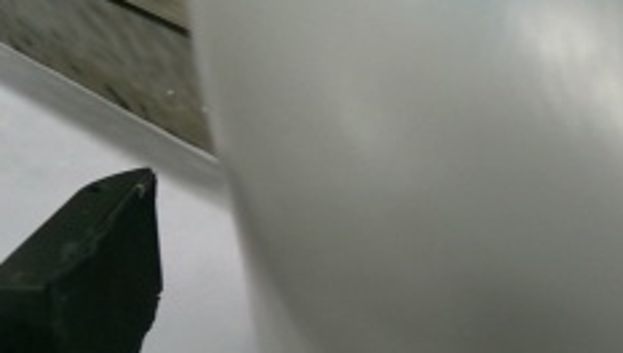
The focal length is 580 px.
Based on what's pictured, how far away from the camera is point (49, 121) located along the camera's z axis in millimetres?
276

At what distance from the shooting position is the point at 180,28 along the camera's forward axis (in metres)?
0.199

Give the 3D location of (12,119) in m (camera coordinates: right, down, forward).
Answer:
(-0.143, -0.027, 0.277)

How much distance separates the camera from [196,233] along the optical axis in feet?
0.802

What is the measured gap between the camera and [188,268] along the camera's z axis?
0.775ft

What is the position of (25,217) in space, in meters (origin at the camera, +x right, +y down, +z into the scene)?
(-0.122, 0.018, 0.249)

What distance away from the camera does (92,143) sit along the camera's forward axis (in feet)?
0.885

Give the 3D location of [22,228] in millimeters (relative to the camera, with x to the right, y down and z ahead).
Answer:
(-122, 22, 246)

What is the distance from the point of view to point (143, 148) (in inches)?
10.55

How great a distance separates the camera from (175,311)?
0.227m

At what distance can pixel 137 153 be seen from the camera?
0.266 metres

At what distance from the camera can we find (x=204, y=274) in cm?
23.5
